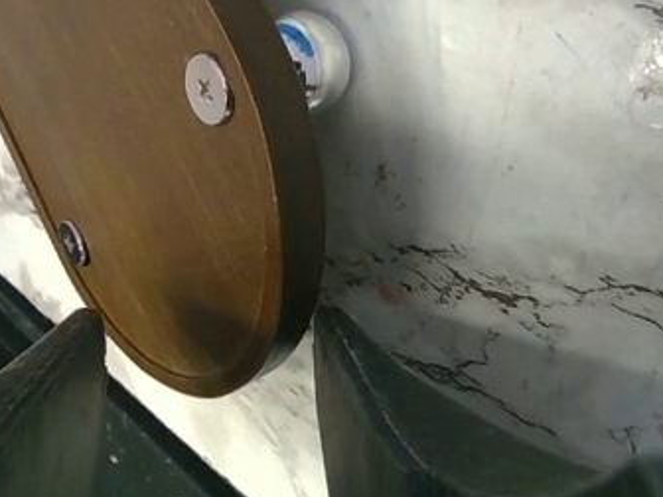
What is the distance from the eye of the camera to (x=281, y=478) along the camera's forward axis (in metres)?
0.201

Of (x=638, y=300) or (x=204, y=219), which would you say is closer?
(x=638, y=300)

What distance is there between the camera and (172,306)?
0.154m

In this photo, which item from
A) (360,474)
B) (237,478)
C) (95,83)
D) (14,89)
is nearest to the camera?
(360,474)

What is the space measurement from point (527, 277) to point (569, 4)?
41 mm

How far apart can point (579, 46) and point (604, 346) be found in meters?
0.043

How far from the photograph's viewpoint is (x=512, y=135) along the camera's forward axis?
0.117m

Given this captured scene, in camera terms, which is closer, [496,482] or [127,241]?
[496,482]

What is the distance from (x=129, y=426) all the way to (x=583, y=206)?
205mm

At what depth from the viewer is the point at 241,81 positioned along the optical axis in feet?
0.368

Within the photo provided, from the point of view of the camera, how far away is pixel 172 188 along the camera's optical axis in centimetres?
13.9

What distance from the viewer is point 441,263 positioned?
0.136 metres

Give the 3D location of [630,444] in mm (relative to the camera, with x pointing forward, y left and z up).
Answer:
(121, -44, -29)

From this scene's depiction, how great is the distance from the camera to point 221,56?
11.4 centimetres

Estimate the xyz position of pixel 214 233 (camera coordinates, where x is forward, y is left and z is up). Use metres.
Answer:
(0.134, 0.021, 0.003)

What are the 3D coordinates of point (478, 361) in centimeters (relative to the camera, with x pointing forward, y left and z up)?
(13.7, -2.5, -1.9)

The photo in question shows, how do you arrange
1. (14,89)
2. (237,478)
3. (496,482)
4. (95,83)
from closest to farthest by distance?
(496,482)
(95,83)
(14,89)
(237,478)

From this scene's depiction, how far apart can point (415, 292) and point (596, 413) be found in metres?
0.036

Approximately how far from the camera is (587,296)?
0.117 m

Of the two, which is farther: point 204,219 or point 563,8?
point 204,219

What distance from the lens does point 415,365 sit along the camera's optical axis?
0.149m

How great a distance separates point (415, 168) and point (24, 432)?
7.5 centimetres

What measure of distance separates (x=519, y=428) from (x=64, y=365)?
76 mm
